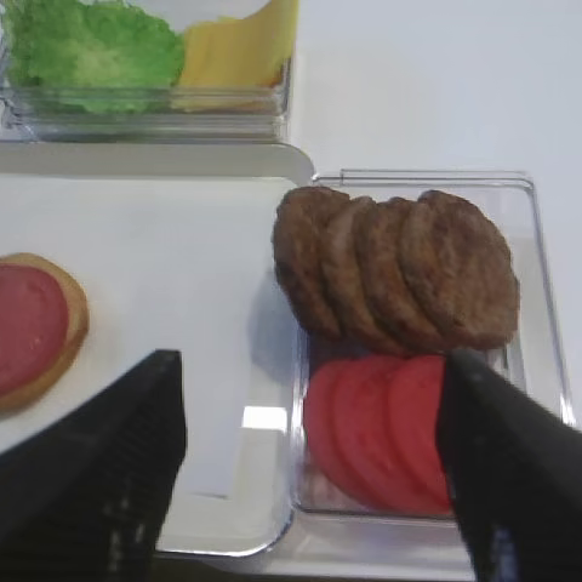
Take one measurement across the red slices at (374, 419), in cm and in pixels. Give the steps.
Real size ≈ 7.7 cm
Opposite edges: (372, 355), (379, 509)
Size in pixels = sqrt((379 - 372)^2 + (509 - 355)^2) = 154 px
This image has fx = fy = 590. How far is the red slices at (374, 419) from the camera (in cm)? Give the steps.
Distance from the camera = focal length * real size / size in pixels = 590 * 7.7 / 154 = 29.5 cm
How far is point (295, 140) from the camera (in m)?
0.436
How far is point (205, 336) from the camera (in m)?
0.363
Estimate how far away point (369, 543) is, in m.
0.304
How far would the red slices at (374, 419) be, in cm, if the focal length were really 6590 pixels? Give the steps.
Distance from the camera = focal length * real size / size in pixels = 6590 * 7.7 / 154 = 329.5 cm
